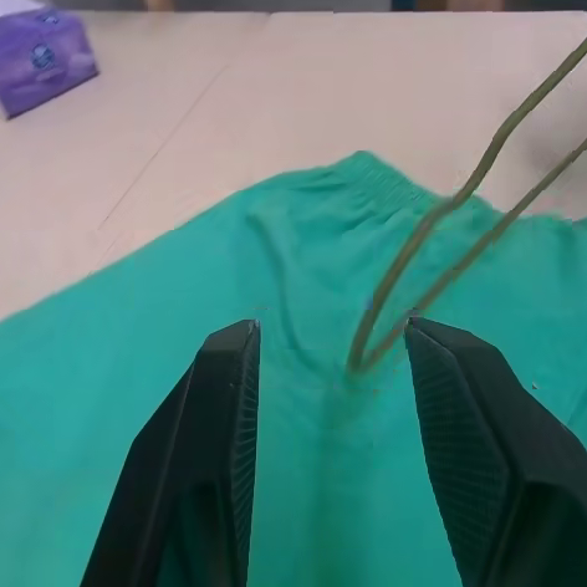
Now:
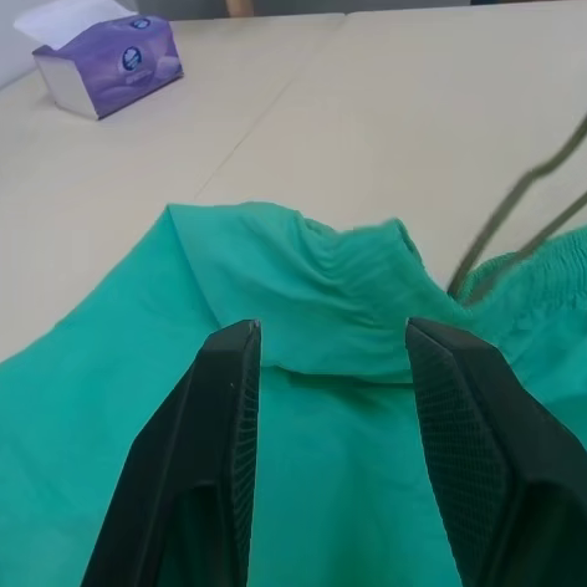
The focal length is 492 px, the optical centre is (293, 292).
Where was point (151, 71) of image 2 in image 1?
[63, 69]
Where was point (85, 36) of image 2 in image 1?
out of view
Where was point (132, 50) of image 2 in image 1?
[41, 47]
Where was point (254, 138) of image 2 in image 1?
[172, 144]
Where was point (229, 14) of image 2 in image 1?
[147, 7]
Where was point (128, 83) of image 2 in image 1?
[39, 82]
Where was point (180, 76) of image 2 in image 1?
[96, 74]
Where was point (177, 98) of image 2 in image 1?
[92, 99]
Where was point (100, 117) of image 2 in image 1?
[10, 116]
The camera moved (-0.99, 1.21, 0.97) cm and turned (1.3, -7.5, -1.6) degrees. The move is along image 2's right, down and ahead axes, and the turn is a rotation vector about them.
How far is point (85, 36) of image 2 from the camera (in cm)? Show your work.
Same point in image 1: out of view, so can't triangulate
Depth by eye ≈ 45.7 cm
